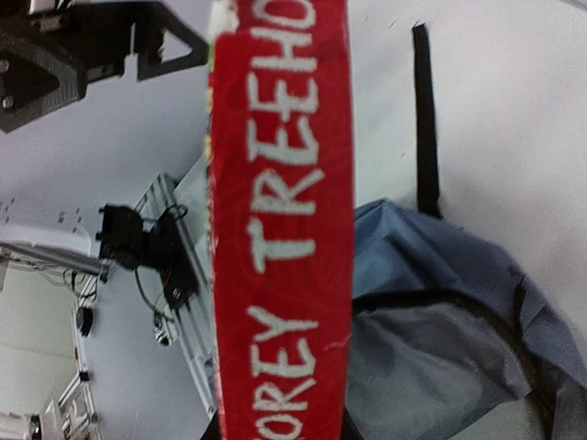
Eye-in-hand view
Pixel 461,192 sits 301 millimetres from the camera.
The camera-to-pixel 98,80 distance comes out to 201 millimetres.
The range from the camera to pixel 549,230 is 232 millimetres.
